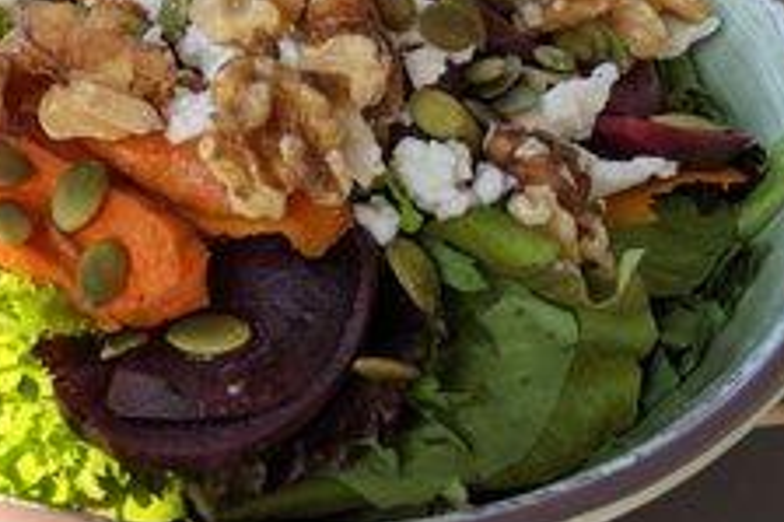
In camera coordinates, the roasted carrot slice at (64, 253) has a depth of 421 millimetres.
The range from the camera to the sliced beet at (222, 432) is 410 millimetres.
